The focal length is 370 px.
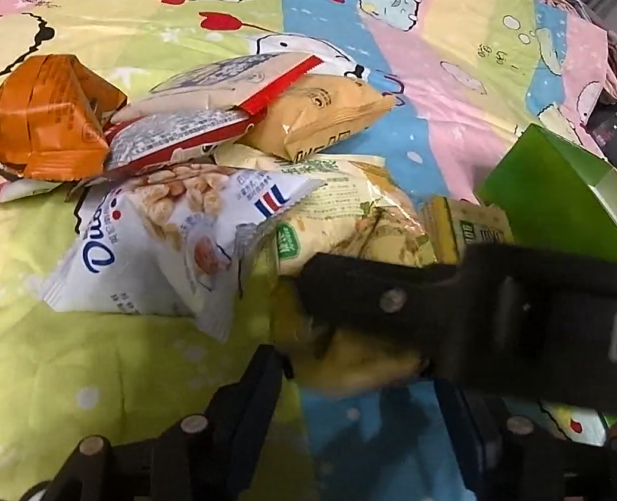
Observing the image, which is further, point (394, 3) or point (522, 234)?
point (394, 3)

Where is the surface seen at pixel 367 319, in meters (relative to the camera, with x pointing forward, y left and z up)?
(0.086, -0.014, -0.017)

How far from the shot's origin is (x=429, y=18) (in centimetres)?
49.5

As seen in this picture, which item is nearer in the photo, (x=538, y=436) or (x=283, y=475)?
(x=538, y=436)

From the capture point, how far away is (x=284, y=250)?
133 mm

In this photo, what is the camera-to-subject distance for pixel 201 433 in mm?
71

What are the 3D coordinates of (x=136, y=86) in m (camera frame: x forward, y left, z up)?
(0.184, 0.105, 0.096)

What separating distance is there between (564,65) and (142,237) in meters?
0.85

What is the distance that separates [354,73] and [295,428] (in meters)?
0.29

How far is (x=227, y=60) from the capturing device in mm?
172

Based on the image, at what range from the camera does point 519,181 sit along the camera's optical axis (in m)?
0.21

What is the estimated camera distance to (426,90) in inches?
13.47

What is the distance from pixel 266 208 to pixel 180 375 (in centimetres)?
6.2

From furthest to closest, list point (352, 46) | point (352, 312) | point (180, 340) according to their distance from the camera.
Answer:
point (352, 46), point (180, 340), point (352, 312)

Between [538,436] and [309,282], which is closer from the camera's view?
[538,436]

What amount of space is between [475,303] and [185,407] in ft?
0.30

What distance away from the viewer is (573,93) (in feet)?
1.95

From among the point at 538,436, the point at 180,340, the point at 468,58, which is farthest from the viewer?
the point at 468,58

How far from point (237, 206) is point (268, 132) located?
55mm

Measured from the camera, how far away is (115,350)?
104 mm

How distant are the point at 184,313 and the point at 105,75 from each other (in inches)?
6.47

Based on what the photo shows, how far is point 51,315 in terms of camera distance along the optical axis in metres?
0.10

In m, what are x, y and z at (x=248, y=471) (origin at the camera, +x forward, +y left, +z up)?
(0.069, 0.015, -0.048)
